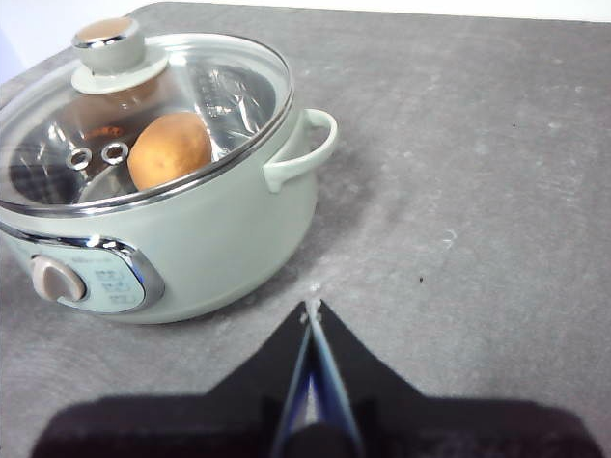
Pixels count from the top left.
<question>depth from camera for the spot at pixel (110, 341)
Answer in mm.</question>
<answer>Roughly 355 mm.</answer>
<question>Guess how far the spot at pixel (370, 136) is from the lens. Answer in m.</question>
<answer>Roughly 0.500 m.</answer>
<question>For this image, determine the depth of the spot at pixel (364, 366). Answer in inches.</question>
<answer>Roughly 3.5 in.</answer>
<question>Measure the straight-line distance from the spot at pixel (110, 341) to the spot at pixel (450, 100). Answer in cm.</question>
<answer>Roughly 44.7 cm.</answer>
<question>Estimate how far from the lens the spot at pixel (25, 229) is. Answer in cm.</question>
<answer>Roughly 26.9 cm.</answer>
